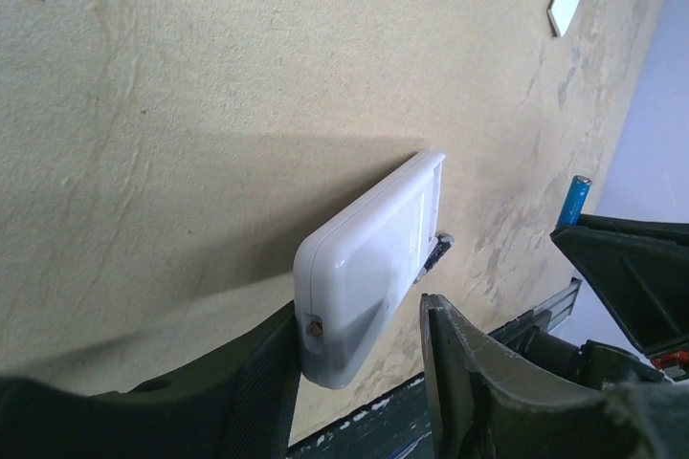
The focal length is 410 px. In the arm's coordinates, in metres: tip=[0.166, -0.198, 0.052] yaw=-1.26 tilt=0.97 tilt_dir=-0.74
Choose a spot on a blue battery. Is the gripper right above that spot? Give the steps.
Blue battery: at (581, 182)
Spot straight below the gripper: (369, 300)
Offset right in the picture ≈ 0.141 m
Offset up in the picture ≈ 0.018 m
Picture right, in the arm's axes = (cos(yaw), sin(yaw)) = (cos(-1.26), sin(-1.26)) = (0.306, -0.952)
Picture up, in the arm's axes = (-sin(yaw), cos(yaw)) = (0.952, 0.306)
Move = offset right × picture right + offset up × picture up = 0.141 × (0.306, -0.952) + 0.018 × (0.952, 0.306) = (0.060, -0.129) m
Goal = tip + move = (0.166, -0.198) + (0.060, -0.129) = (0.226, -0.327) m
Length of the move = √(0.060² + (-0.129)²) = 0.142 m
Lined up (within 0.02 m)? 0.142 ≥ 0.02, so no
